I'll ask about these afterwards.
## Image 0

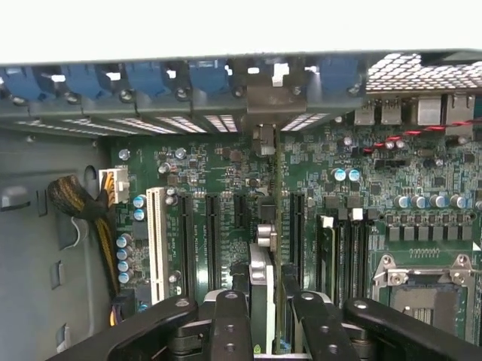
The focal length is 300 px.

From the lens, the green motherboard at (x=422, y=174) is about 21 centimetres away.
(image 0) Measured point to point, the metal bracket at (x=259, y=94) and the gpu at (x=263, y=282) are 9 centimetres apart.
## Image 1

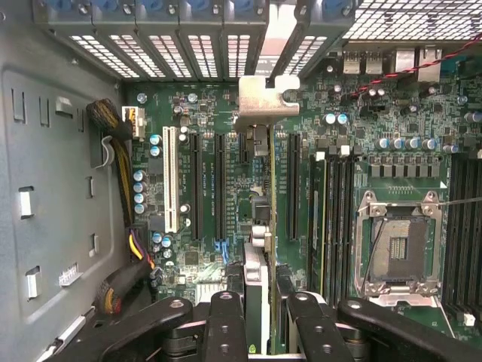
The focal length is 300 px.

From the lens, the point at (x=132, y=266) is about 20 centimetres away.
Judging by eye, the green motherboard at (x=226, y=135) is 25 centimetres from the camera.
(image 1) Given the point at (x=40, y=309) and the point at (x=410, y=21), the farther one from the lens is the point at (x=410, y=21).
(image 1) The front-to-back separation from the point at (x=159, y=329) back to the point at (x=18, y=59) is 4 centimetres.
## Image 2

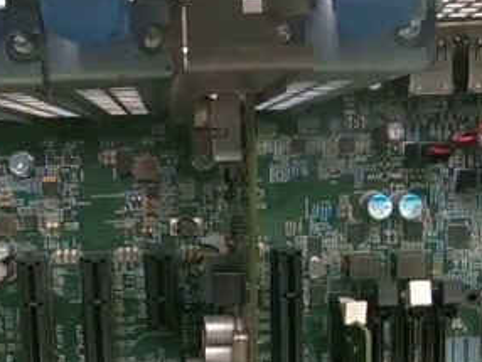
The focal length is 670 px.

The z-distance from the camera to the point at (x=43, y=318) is 21 centimetres.
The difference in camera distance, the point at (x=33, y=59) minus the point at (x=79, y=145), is -11 centimetres.
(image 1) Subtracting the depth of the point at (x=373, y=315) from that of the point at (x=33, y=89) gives 4 centimetres.
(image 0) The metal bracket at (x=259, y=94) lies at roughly 11 centimetres from the camera.
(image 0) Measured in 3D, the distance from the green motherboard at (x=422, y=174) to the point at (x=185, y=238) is 18 centimetres.
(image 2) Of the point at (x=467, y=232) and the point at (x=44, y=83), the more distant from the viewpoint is the point at (x=467, y=232).
